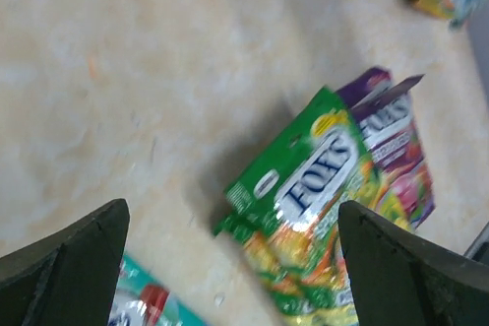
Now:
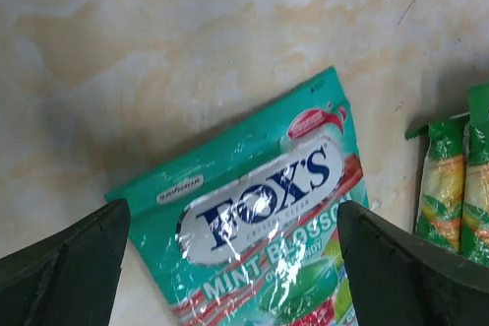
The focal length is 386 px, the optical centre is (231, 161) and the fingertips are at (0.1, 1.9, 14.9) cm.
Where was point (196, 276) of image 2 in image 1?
out of view
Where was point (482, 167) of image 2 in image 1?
[275, 235]
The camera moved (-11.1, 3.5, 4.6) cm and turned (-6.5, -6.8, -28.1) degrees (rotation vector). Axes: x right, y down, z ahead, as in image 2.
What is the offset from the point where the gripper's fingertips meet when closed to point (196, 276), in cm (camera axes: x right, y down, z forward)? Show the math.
Match in image 1: out of view, so can't triangulate
Estimated depth ≈ 17.9 cm
Right of the camera = (x - centre x) · depth / focal length = (196 - 231) · 17.9 / 386 = -1.6 cm
Down from the camera = (y - centre y) · depth / focal length = (276 - 161) · 17.9 / 386 = 5.3 cm
Offset = (right, down, depth) - fingertips = (-1.6, 5.3, 17.9) - (0.1, 1.9, 14.9) = (-1.7, 3.4, 3.0) cm
If I closed now, would that point be between the fingertips? no
